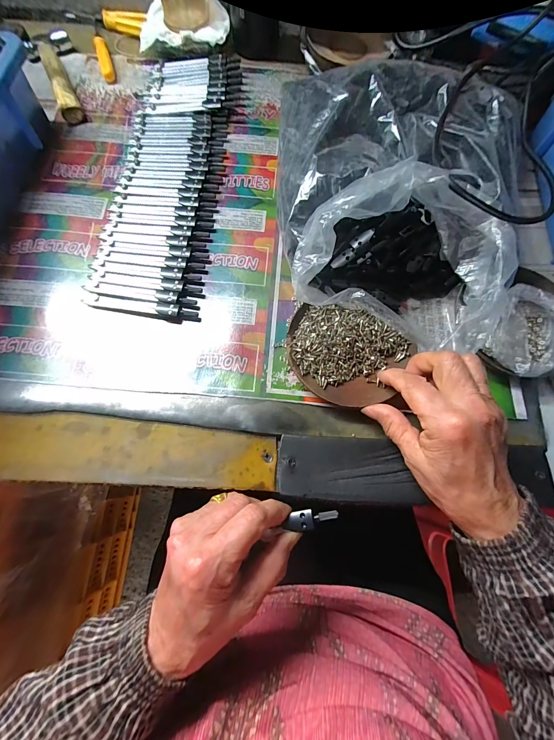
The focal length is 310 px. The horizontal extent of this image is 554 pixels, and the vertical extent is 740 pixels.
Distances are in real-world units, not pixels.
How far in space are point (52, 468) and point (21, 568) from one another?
36.3cm

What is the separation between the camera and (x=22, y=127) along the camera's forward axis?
32.7 centimetres

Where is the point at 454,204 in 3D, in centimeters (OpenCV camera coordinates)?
(15.7, -14.7, 27.3)

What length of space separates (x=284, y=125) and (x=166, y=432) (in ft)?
1.134

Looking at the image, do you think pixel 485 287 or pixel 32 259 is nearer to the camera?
pixel 485 287

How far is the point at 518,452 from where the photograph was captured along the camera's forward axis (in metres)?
0.272

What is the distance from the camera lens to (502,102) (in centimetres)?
31.5

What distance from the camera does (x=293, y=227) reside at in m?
0.287

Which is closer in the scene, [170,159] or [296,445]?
[296,445]

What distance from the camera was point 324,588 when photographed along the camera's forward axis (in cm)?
35.0

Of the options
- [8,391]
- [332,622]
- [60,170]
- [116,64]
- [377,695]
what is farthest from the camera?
[116,64]

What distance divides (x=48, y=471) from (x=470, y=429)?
324mm

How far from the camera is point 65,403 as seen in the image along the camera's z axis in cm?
27.1

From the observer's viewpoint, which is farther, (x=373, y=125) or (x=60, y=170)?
(x=60, y=170)

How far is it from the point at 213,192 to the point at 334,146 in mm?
141

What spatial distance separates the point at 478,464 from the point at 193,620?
200 millimetres

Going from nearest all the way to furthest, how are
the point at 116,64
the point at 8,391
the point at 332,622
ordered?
1. the point at 8,391
2. the point at 332,622
3. the point at 116,64

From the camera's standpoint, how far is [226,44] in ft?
1.377

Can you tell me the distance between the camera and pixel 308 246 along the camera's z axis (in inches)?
10.50

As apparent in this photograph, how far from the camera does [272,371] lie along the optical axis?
29.0 centimetres

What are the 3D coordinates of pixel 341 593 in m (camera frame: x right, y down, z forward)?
(0.071, 0.249, 0.344)

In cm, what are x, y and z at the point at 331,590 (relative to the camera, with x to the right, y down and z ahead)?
(6.2, 24.8, 34.8)

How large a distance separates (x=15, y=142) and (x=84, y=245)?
0.416ft
